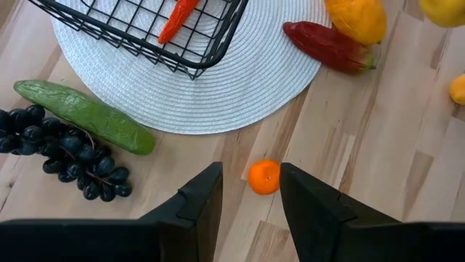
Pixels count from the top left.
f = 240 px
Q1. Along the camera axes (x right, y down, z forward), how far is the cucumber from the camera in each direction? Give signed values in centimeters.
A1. (-16.4, -1.8, 25.3)

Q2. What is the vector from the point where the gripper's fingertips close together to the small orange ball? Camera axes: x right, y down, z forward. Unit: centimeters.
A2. (2.6, 3.3, 16.7)

